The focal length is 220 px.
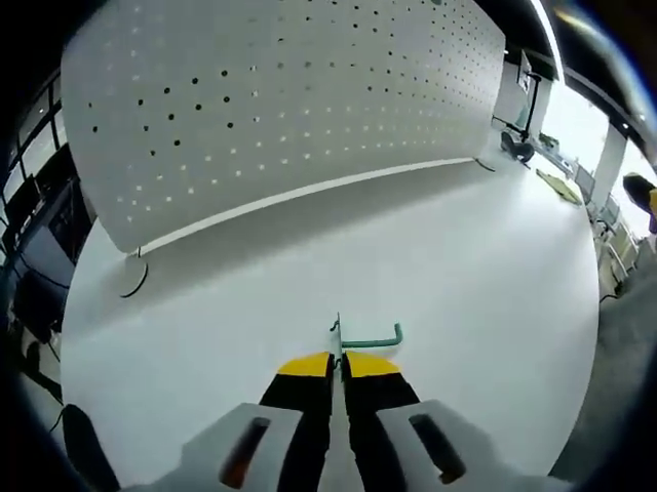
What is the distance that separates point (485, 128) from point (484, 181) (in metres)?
0.170

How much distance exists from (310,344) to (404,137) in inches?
11.50

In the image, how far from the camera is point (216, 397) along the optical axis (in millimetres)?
102

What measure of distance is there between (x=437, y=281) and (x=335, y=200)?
14.5 cm

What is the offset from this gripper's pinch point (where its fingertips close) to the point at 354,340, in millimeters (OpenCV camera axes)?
(17, 11, 14)

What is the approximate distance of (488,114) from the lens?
329mm

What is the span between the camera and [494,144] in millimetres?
661

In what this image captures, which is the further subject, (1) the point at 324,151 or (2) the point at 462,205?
(2) the point at 462,205

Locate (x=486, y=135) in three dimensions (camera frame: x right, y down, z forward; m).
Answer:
(0.377, -0.285, 0.382)

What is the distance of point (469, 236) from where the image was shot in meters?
0.219

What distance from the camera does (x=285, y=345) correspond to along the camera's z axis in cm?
13.3

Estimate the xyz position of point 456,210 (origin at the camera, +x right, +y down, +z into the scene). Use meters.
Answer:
(0.163, -0.054, 0.253)

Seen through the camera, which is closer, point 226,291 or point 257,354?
point 257,354

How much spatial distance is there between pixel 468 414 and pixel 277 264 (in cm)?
19.3

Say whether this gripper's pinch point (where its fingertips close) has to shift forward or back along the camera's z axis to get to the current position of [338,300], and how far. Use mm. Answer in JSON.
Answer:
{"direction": "forward", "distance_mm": 36}

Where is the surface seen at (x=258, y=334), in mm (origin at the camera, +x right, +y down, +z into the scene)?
(-53, 58, 137)

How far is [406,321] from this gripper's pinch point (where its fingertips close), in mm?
61

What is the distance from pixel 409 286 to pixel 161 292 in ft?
0.724

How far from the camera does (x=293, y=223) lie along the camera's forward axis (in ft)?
0.713

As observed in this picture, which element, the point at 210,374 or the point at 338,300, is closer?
the point at 210,374

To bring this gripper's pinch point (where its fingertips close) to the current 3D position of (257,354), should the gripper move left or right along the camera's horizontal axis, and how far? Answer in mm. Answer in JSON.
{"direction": "left", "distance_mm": 49}

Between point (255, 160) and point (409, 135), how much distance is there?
0.221 metres

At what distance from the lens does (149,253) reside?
179 millimetres

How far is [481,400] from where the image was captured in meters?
0.100

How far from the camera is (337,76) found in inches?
6.62

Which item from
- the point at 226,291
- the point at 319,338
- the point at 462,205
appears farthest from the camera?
the point at 462,205

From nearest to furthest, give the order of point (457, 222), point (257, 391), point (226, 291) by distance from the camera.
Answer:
1. point (257, 391)
2. point (226, 291)
3. point (457, 222)
